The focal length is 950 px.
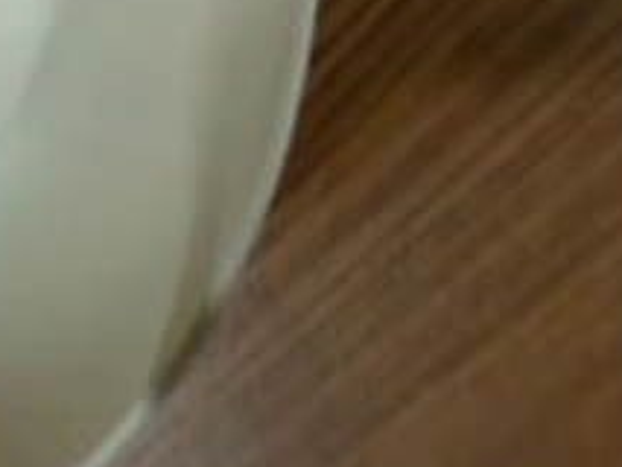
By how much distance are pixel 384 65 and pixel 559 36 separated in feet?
0.082

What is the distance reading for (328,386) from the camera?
0.529 ft

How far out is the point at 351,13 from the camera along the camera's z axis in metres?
0.141

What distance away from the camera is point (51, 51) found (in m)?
0.148

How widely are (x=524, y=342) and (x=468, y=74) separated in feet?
0.143

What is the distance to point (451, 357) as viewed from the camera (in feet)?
0.515

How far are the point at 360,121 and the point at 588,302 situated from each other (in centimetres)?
4.4

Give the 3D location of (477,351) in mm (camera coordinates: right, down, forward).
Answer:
(26, 18, 156)

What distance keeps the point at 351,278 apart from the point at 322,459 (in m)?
0.034

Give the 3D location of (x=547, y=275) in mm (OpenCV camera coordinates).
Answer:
(35, 6, 151)

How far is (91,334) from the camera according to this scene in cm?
16.0

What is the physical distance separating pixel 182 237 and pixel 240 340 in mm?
20

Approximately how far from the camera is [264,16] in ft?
0.463

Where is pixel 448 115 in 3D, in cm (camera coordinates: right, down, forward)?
(2.0, -1.8, 14.4)

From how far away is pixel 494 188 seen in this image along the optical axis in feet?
0.483

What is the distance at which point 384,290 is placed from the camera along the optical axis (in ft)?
0.508

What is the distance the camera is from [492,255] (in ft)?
0.494

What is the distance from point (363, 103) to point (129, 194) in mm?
40
